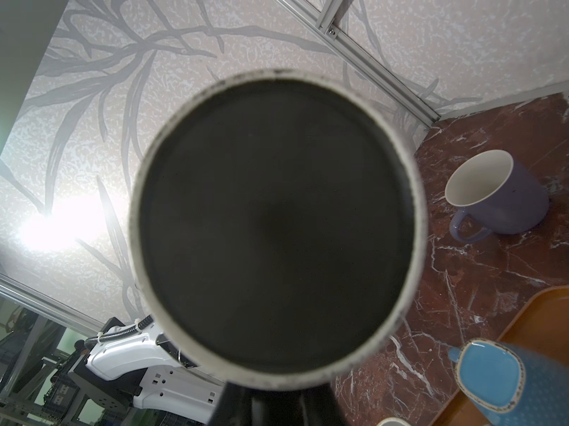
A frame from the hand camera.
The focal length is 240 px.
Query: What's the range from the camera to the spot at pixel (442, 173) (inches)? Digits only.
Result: 21.6
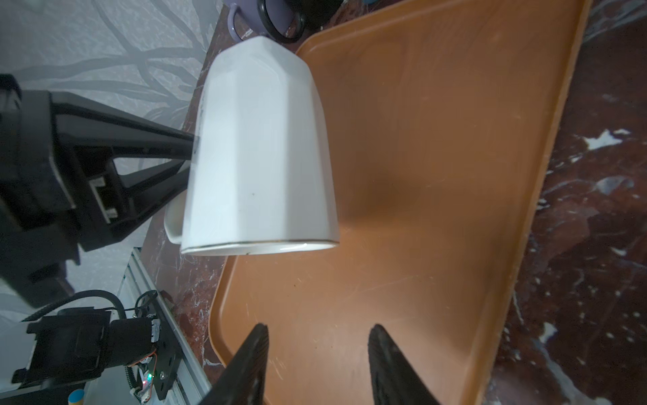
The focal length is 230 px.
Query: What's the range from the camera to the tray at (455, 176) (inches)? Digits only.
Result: 6.3
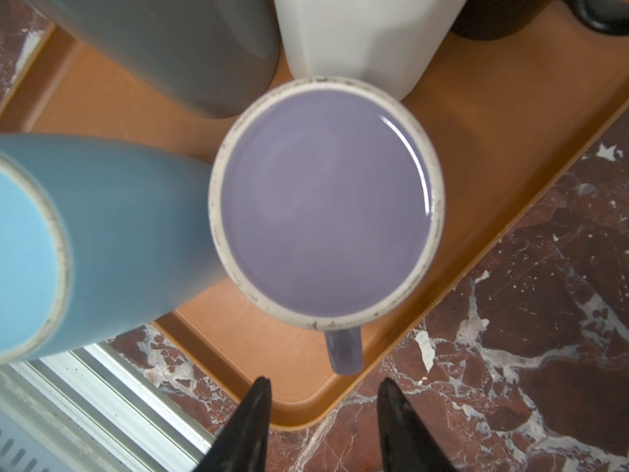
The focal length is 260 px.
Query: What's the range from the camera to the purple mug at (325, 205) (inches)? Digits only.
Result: 3.3
